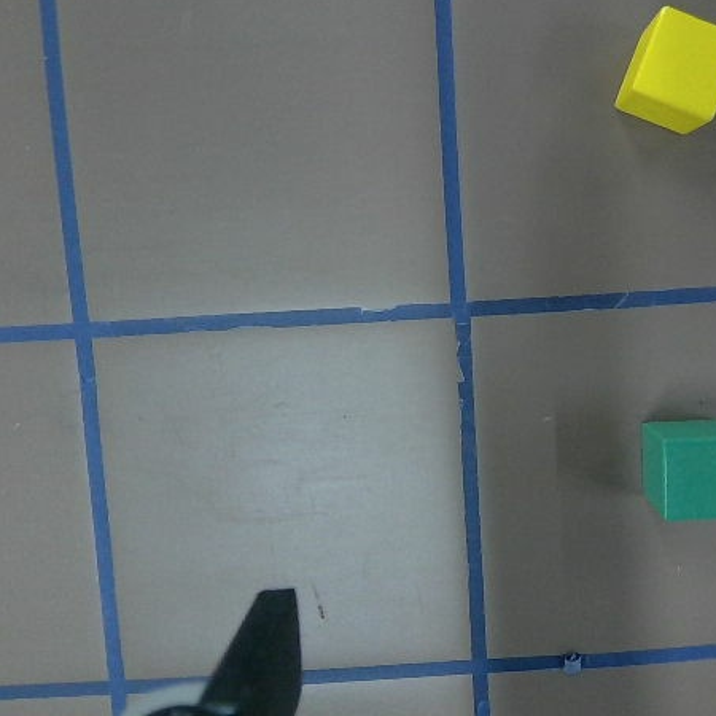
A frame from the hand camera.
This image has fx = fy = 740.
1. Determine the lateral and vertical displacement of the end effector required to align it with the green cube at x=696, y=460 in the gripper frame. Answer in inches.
Right 4.8 inches, then down 1.8 inches
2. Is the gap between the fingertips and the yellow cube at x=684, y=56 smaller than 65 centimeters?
Yes
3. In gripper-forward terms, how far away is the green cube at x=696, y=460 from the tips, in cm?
Approximately 26.8 centimeters
